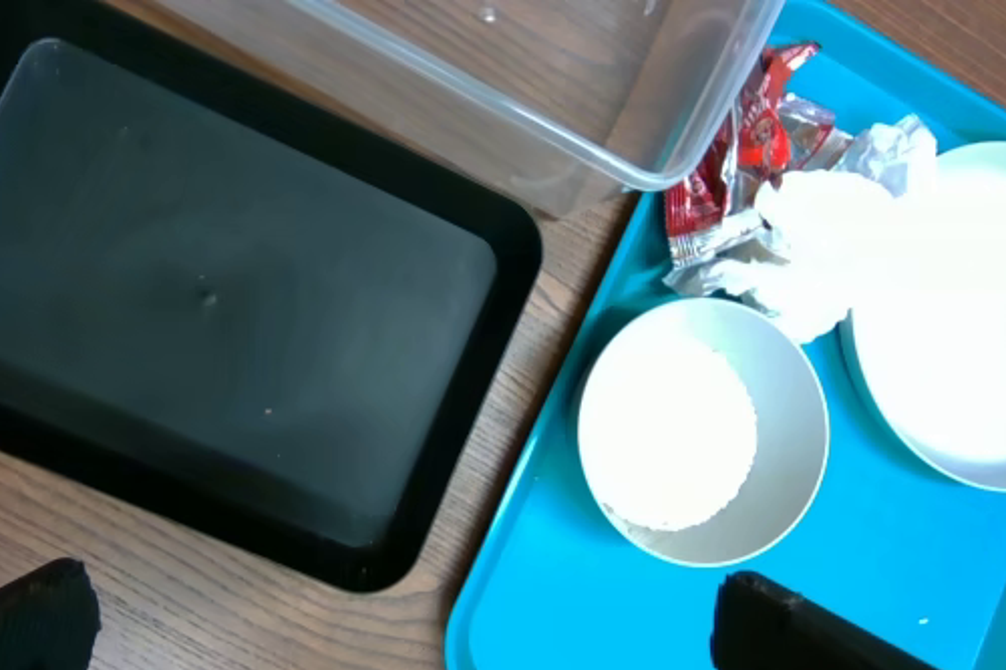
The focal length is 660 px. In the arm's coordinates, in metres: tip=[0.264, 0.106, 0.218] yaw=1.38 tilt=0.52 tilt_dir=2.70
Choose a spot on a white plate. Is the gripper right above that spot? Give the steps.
White plate: at (948, 332)
Where the gripper would land: (339, 456)
Error right in the picture ≈ 0.336 m
Error up in the picture ≈ 0.067 m
Picture right, in the arm's axes = (cos(yaw), sin(yaw)) = (cos(1.38), sin(1.38)) = (0.190, 0.982)
Picture up, in the arm's axes = (-sin(yaw), cos(yaw)) = (-0.982, 0.190)
Move = error right * picture right + error up * picture up = 0.336 * (0.190, 0.982) + 0.067 * (-0.982, 0.190) = (-0.002, 0.343) m
Goal = tip + move = (0.264, 0.106) + (-0.002, 0.343) = (0.262, 0.449) m
Distance to move = sqrt((-0.002)^2 + 0.343^2) = 0.343 m
Lined up (within 0.02 m)? 0.343 >= 0.02, so no
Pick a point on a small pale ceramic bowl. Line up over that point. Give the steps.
Small pale ceramic bowl: at (719, 322)
Where the gripper would land: (339, 456)
Error right in the picture ≈ 0.178 m
Error up in the picture ≈ 0.065 m
Picture right, in the arm's axes = (cos(yaw), sin(yaw)) = (cos(1.38), sin(1.38)) = (0.190, 0.982)
Picture up, in the arm's axes = (-sin(yaw), cos(yaw)) = (-0.982, 0.190)
Move = error right * picture right + error up * picture up = 0.178 * (0.190, 0.982) + 0.065 * (-0.982, 0.190) = (-0.030, 0.187) m
Goal = tip + move = (0.264, 0.106) + (-0.030, 0.187) = (0.234, 0.293) m
Distance to move = sqrt((-0.030)^2 + 0.187^2) = 0.189 m
Lined up to begin with (within 0.02 m)? 0.189 >= 0.02, so no
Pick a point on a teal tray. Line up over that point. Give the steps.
Teal tray: at (912, 552)
Where the gripper would land: (339, 456)
Error right in the picture ≈ 0.313 m
Error up in the picture ≈ -0.054 m
Picture right, in the arm's axes = (cos(yaw), sin(yaw)) = (cos(1.38), sin(1.38)) = (0.190, 0.982)
Picture up, in the arm's axes = (-sin(yaw), cos(yaw)) = (-0.982, 0.190)
Move = error right * picture right + error up * picture up = 0.313 * (0.190, 0.982) + (-0.054) * (-0.982, 0.190) = (0.112, 0.297) m
Goal = tip + move = (0.264, 0.106) + (0.112, 0.297) = (0.376, 0.403) m
Distance to move = sqrt(0.112^2 + 0.297^2) = 0.317 m
Lined up to begin with (within 0.02 m)? 0.317 >= 0.02, so no
